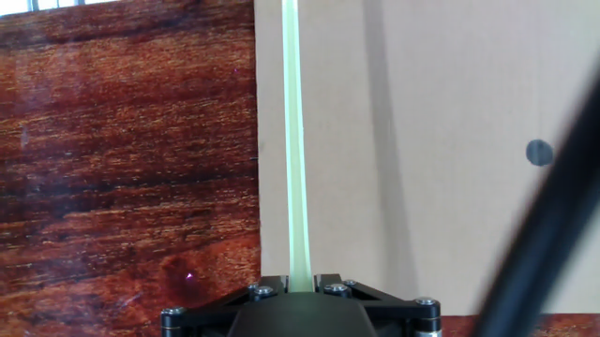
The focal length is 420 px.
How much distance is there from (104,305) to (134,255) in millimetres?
51

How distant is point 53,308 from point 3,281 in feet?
0.165

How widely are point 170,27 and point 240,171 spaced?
13.4 cm

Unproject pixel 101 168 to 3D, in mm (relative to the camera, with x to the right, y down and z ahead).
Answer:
(-171, -5, 360)

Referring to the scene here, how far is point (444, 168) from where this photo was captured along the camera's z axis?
348mm

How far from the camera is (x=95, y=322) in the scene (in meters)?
0.363

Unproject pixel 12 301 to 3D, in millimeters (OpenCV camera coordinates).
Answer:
(-251, 110, 363)

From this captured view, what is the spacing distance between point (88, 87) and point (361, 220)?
0.255 meters

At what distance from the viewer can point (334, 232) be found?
0.352 metres

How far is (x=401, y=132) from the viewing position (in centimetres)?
34.8

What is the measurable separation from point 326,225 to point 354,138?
2.99 inches

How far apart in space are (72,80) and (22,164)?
84 mm

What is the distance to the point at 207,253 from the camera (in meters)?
0.359

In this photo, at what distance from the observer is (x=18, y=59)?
1.182ft

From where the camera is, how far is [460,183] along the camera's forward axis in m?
0.348

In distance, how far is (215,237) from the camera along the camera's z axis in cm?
35.8

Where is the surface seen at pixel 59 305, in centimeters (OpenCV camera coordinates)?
(-20.9, 11.2, 36.3)

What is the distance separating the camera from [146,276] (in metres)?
0.361
